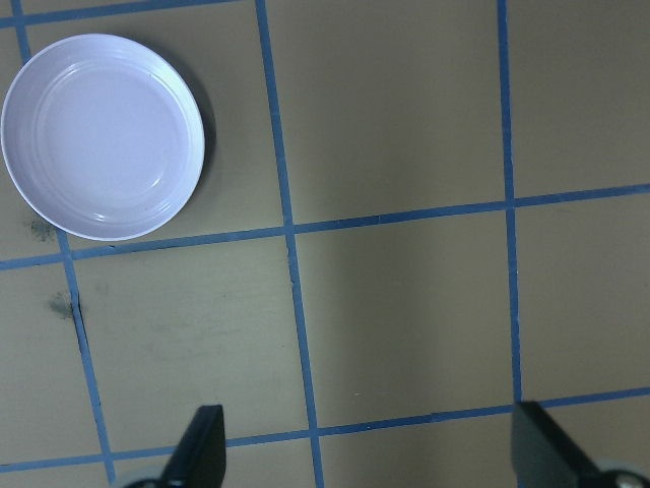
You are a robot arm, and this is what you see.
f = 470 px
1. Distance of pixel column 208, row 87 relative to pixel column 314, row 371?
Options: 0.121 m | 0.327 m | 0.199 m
0.327 m
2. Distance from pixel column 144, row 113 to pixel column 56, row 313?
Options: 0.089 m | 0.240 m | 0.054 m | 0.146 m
0.240 m
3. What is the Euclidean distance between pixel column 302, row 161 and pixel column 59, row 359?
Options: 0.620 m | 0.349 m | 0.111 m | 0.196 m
0.349 m
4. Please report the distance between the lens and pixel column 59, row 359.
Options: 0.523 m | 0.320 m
0.523 m
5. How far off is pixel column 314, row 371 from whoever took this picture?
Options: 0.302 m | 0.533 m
0.533 m
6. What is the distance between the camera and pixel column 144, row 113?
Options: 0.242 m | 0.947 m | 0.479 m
0.479 m
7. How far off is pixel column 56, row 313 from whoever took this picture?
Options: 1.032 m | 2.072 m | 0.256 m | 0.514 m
0.514 m
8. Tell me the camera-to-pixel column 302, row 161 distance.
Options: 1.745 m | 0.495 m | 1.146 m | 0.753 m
0.495 m
